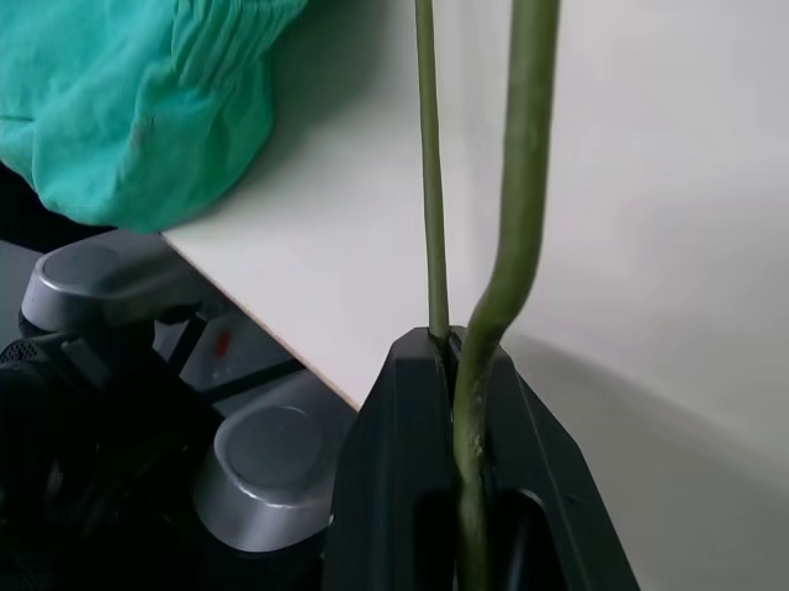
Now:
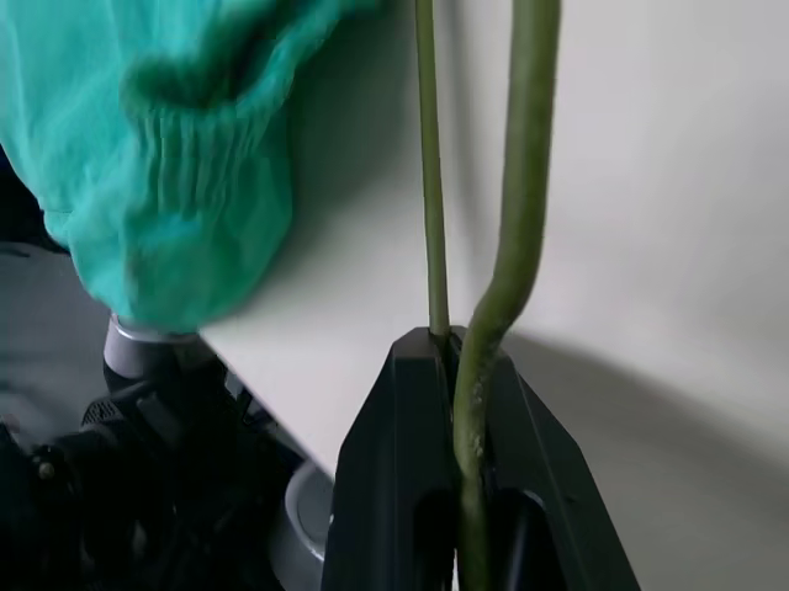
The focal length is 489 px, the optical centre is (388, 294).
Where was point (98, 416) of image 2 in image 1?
[16, 357]
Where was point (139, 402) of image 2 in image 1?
[64, 345]
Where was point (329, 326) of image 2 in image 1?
[297, 225]
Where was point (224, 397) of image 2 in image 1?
[152, 353]
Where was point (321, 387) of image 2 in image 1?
[284, 278]
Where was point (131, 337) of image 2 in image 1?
[56, 288]
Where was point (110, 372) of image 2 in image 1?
[27, 324]
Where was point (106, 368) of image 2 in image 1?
[23, 321]
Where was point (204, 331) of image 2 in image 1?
[172, 240]
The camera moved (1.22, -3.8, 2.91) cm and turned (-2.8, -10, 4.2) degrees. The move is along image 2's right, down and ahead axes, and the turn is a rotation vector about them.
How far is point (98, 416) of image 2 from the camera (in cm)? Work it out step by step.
Match in image 1: (16, 357)
Lens distortion: small
Without the rotation = (16, 357) rotated by (2.8, 10, -4.2) degrees = (142, 349)
Disparity in y = 349 - 416 = -67 px
Pixels from centre = 349 - 294 = 55 px
Depth = (focal length * move down - pixels from centre * move ahead) / disparity = (489 * (-3.8) - 55 * 2.91) / (-67) = (-1858.2 - 160.05) / (-67) = -2018.25 / (-67) = 30.1 cm
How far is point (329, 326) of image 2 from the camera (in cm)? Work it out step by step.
Match in image 1: (297, 225)
Lens distortion: small
Without the rotation = (297, 225) rotated by (2.8, 10, -4.2) degrees = (377, 206)
Disparity in y = 206 - 326 = -120 px
Pixels from centre = 206 - 294 = -88 px
Depth = (focal length * move down - pixels from centre * move ahead) / disparity = (489 * (-3.8) - (-88) * 2.91) / (-120) = (-1858.2 - (-256.08)) / (-120) = -1602.12 / (-120) = 13.4 cm
